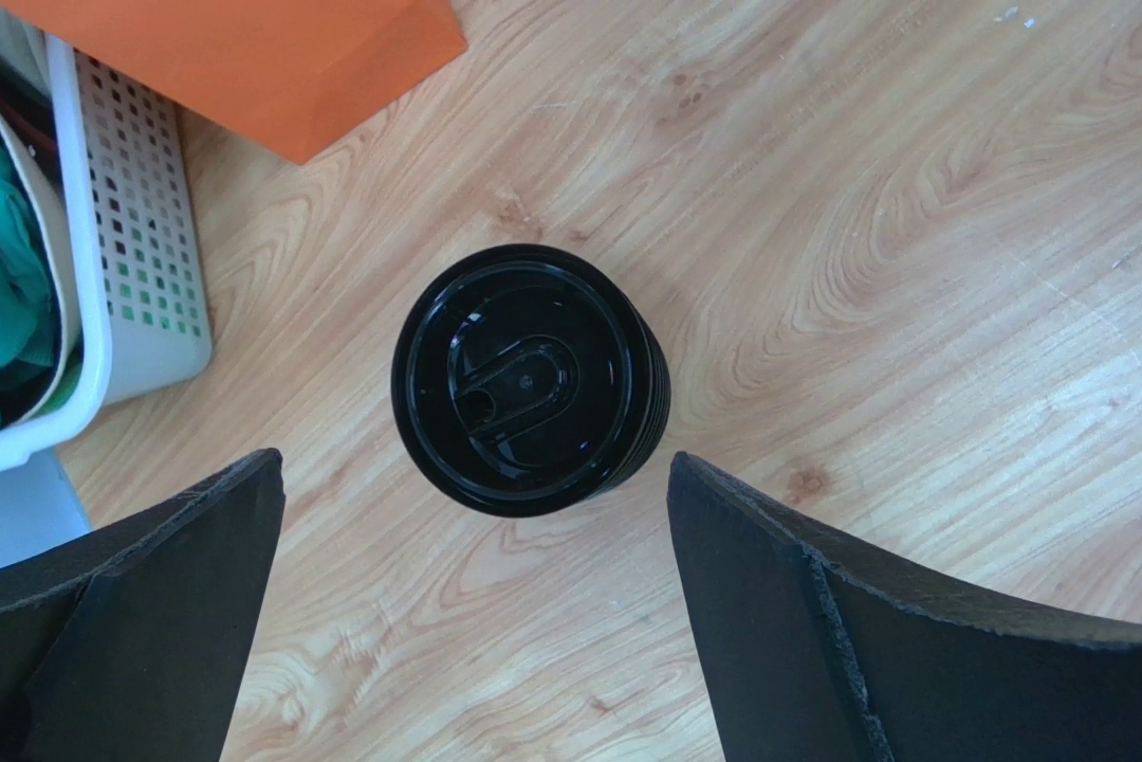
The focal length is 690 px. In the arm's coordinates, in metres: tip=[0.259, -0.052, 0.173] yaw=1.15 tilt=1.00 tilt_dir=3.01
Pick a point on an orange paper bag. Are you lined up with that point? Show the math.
Orange paper bag: pixel (253, 65)
Where the gripper would land if it went straight down: (575, 461)
Gap right in the image ≈ -0.140 m
Gap up in the image ≈ 0.162 m
Image right, in the arm's axes = (cos(yaw), sin(yaw)) = (cos(1.15), sin(1.15)) = (0.408, 0.913)
Image up, in the arm's axes = (-sin(yaw), cos(yaw)) = (-0.913, 0.408)
Move = gap right × image right + gap up × image up = -0.140 × (0.408, 0.913) + 0.162 × (-0.913, 0.408) = (-0.205, -0.062) m
New position = tip + move = (0.259, -0.052) + (-0.205, -0.062) = (0.054, -0.114) m
Length of the move = √((-0.205)² + (-0.062)²) = 0.214 m
Lined up (within 0.02 m)? 0.214 ≥ 0.02, so no
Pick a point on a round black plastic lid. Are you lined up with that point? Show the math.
Round black plastic lid: pixel (528, 381)
Where the gripper would land if it went straight down: (575, 461)
Gap right in the image ≈ -0.022 m
Gap up in the image ≈ 0.027 m
Image right, in the arm's axes = (cos(yaw), sin(yaw)) = (cos(1.15), sin(1.15)) = (0.408, 0.913)
Image up, in the arm's axes = (-sin(yaw), cos(yaw)) = (-0.913, 0.408)
Move = gap right × image right + gap up × image up = -0.022 × (0.408, 0.913) + 0.027 × (-0.913, 0.408) = (-0.034, -0.009) m
New position = tip + move = (0.259, -0.052) + (-0.034, -0.009) = (0.225, -0.061) m
Length of the move = √((-0.034)² + (-0.009)²) = 0.035 m
Lined up (within 0.02 m)? 0.035 ≥ 0.02, so no
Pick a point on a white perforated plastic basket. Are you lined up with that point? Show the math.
White perforated plastic basket: pixel (133, 239)
Where the gripper would land if it went straight down: (575, 461)
Gap right in the image ≈ -0.221 m
Gap up in the image ≈ 0.098 m
Image right, in the arm's axes = (cos(yaw), sin(yaw)) = (cos(1.15), sin(1.15)) = (0.408, 0.913)
Image up, in the arm's axes = (-sin(yaw), cos(yaw)) = (-0.913, 0.408)
Move = gap right × image right + gap up × image up = -0.221 × (0.408, 0.913) + 0.098 × (-0.913, 0.408) = (-0.180, -0.162) m
New position = tip + move = (0.259, -0.052) + (-0.180, -0.162) = (0.079, -0.214) m
Length of the move = √((-0.180)² + (-0.162)²) = 0.242 m
Lined up (within 0.02 m)? 0.242 ≥ 0.02, so no
